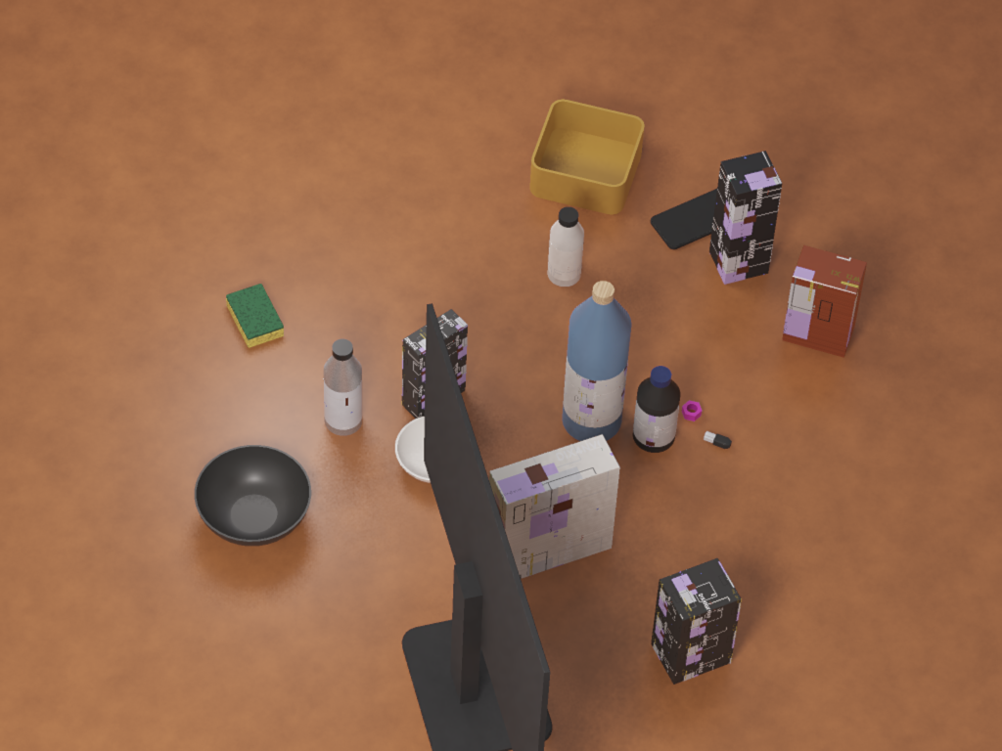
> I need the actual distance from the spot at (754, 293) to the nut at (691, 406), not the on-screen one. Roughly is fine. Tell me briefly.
About 24 centimetres apart.
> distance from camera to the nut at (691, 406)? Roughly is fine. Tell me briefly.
About 486 centimetres.
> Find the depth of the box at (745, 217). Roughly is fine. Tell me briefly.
Maybe 489 centimetres.
